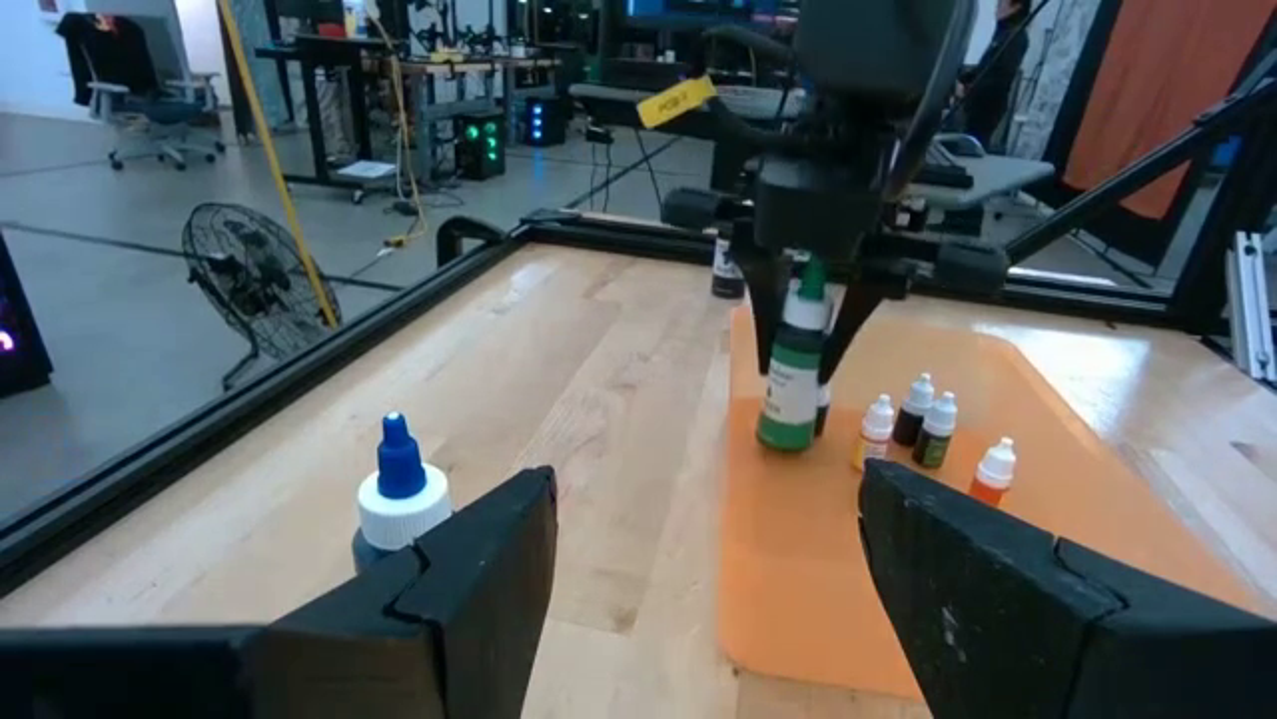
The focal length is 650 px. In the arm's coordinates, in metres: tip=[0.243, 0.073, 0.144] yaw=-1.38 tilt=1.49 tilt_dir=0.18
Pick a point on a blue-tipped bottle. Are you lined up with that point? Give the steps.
Blue-tipped bottle: at (400, 492)
Where the gripper would land if lowered vertically: below the picture
Gap right in the picture ~ -0.080 m
Gap up in the picture ~ 0.069 m
Picture right, in the arm's axes = (cos(yaw), sin(yaw)) = (cos(-1.38), sin(-1.38)) = (0.190, -0.982)
Picture up, in the arm's axes = (-sin(yaw), cos(yaw)) = (0.982, 0.190)
Move = gap right * picture right + gap up * picture up = -0.080 * (0.190, -0.982) + 0.069 * (0.982, 0.190) = (0.053, 0.092) m
Goal = tip + move = (0.243, 0.073) + (0.053, 0.092) = (0.296, 0.165) m
Length of the move = sqrt(0.053**2 + 0.092**2) = 0.106 m
Lined up (within 0.02 m)? 0.106 >= 0.02, so no
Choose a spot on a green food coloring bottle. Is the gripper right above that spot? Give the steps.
Green food coloring bottle: at (793, 376)
Where the gripper would land if lowered vertically: below the picture
Gap right in the picture ~ 0.082 m
Gap up in the picture ~ 0.248 m
Picture right, in the arm's axes = (cos(yaw), sin(yaw)) = (cos(-1.38), sin(-1.38)) = (0.190, -0.982)
Picture up, in the arm's axes = (-sin(yaw), cos(yaw)) = (0.982, 0.190)
Move = gap right * picture right + gap up * picture up = 0.082 * (0.190, -0.982) + 0.248 * (0.982, 0.190) = (0.259, -0.033) m
Goal = tip + move = (0.243, 0.073) + (0.259, -0.033) = (0.502, 0.040) m
Length of the move = sqrt(0.259**2 + (-0.033)**2) = 0.261 m
Lined up (within 0.02 m)? 0.261 >= 0.02, so no
